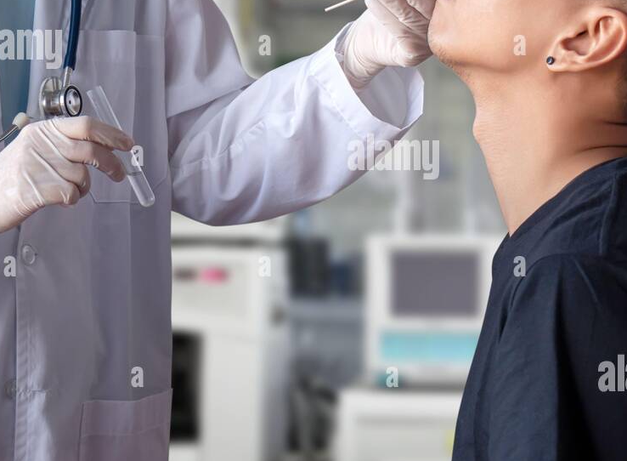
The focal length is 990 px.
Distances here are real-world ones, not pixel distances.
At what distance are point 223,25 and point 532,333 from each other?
2.14 ft

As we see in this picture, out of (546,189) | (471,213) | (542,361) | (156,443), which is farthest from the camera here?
(471,213)

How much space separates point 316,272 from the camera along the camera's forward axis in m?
4.16

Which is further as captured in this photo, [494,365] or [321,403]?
[321,403]

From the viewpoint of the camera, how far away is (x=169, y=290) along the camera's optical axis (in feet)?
3.89

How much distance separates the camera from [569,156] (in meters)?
0.93

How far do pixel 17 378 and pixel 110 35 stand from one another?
1.24 feet

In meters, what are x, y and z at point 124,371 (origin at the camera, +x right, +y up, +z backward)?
(-0.21, -0.15, -1.12)

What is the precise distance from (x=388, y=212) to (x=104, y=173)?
297cm

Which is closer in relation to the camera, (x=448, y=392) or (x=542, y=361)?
(x=542, y=361)

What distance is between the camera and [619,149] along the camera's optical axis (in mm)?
937

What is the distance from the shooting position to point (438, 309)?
11.2 feet

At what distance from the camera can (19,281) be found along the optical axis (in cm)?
103

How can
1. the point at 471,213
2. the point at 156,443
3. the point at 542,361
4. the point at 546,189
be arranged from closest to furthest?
1. the point at 542,361
2. the point at 546,189
3. the point at 156,443
4. the point at 471,213

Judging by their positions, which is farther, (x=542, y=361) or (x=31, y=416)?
(x=31, y=416)

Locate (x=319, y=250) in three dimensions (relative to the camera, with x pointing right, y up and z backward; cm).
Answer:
(2, -8, -417)

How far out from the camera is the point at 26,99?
1072mm

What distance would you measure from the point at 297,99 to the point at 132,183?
23 centimetres

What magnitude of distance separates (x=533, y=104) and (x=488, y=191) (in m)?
3.18

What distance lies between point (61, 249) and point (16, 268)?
5 centimetres

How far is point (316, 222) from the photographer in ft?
13.7

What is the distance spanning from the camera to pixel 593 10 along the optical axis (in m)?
0.88

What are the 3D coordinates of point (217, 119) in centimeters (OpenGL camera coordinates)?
(-12, 14, -122)
